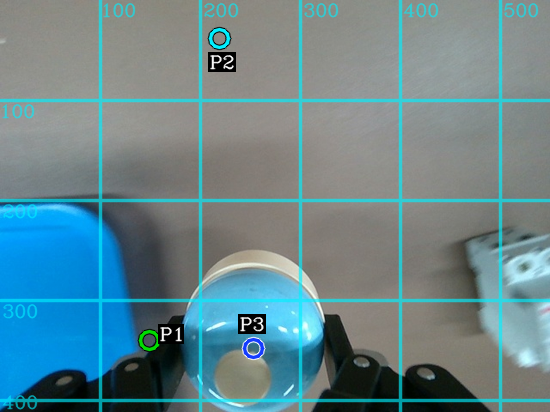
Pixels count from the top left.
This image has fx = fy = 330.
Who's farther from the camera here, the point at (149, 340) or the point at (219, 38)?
the point at (149, 340)
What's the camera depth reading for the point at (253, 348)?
117 millimeters
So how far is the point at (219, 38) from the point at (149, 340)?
227 millimeters
